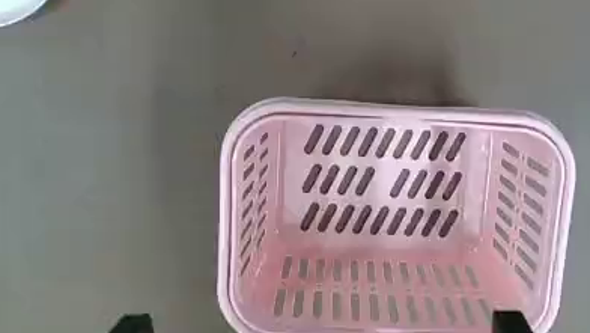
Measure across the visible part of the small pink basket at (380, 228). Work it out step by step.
Real size ~ 27.6 cm
Opposite edges: (220, 220), (566, 234)
Size in pixels = sqrt((566 - 220)**2 + (234 - 220)**2) = 346 px
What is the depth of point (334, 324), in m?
0.485
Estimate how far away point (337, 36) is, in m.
0.583
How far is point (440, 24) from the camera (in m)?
0.583
